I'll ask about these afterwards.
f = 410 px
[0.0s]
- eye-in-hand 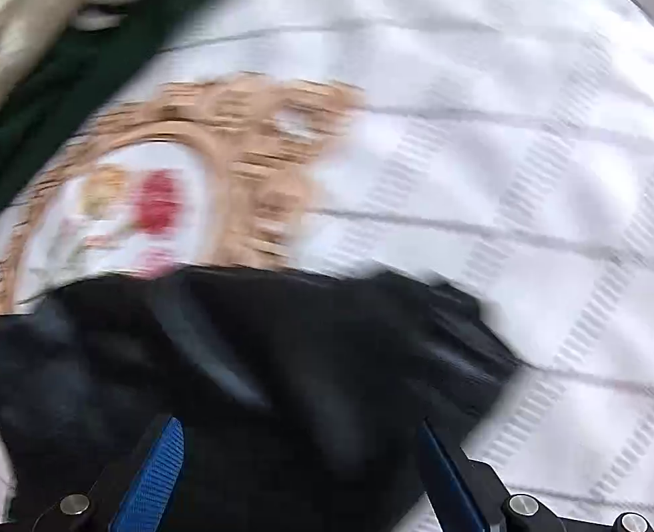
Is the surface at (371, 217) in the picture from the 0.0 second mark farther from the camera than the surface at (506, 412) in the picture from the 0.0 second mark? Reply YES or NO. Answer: YES
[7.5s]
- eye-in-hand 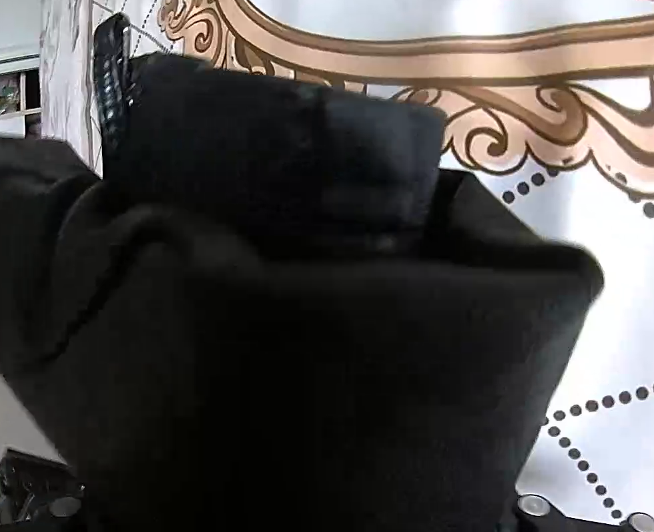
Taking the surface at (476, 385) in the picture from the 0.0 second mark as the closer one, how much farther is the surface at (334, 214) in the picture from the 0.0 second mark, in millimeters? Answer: 50
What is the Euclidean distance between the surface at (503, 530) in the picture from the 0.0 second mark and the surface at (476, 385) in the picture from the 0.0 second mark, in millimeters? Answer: 153
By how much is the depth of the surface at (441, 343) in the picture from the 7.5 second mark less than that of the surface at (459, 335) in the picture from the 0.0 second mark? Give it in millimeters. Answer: 157
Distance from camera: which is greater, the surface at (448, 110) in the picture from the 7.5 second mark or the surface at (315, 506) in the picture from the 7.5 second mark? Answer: surface at (448, 110) in the picture from the 7.5 second mark
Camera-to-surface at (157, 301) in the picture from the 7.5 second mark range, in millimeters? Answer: 63
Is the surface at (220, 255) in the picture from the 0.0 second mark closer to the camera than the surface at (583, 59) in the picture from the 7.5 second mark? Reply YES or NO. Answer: NO
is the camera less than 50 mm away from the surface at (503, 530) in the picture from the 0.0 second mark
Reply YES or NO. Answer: NO
